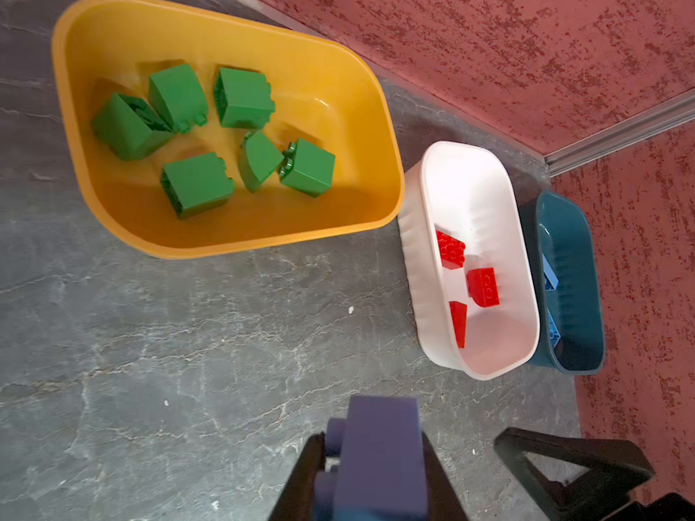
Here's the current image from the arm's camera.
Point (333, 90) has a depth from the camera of 13.5 inches.
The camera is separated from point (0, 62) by 9.3 inches.
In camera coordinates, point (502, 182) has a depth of 16.5 inches.
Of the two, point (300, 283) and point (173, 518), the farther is point (300, 283).
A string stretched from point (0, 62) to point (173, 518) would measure 12.3 inches.
